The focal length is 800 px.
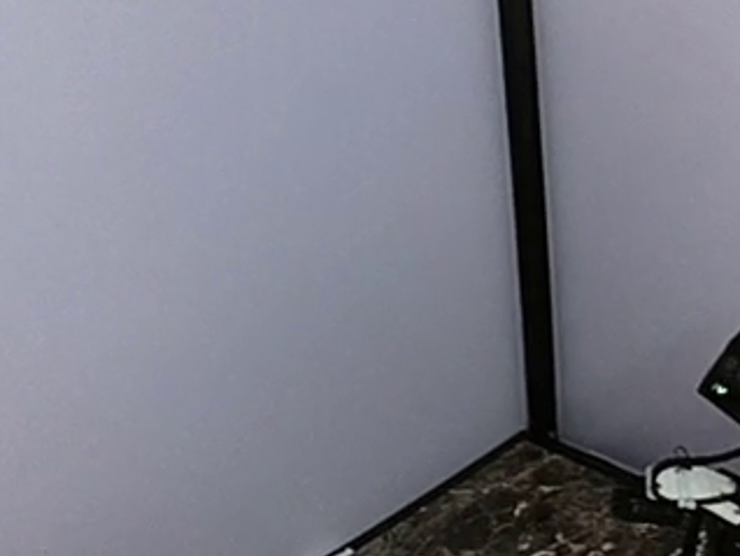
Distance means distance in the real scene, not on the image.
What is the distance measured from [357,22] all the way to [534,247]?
1.253 feet

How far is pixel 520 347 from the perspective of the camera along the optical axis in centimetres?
105.5

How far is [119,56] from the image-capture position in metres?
0.645

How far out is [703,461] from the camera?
1.796ft

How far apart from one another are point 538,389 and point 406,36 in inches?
20.45

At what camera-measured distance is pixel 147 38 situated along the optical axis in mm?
655

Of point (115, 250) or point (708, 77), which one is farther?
point (708, 77)

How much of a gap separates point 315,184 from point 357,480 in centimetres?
35.1

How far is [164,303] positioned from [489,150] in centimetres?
43.6

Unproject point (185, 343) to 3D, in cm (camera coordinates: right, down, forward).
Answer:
(-17.6, 6.2, 74.6)

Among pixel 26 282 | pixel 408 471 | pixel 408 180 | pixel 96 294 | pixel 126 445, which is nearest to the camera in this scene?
pixel 26 282

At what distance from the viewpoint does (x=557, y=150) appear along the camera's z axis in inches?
36.90

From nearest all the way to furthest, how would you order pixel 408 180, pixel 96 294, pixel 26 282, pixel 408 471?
pixel 26 282 < pixel 96 294 < pixel 408 180 < pixel 408 471

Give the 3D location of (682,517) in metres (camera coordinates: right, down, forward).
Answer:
(0.222, 0.176, 0.530)

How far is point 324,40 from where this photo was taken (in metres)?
0.768

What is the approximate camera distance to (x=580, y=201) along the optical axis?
93.3cm

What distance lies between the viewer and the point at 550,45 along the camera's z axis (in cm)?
88.8

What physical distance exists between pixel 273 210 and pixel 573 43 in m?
0.389

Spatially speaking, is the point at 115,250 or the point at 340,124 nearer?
the point at 115,250

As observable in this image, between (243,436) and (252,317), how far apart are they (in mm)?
125

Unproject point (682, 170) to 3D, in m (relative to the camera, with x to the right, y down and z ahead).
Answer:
(0.332, -0.114, 0.800)

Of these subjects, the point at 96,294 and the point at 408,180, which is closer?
the point at 96,294

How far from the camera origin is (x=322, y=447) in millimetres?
874
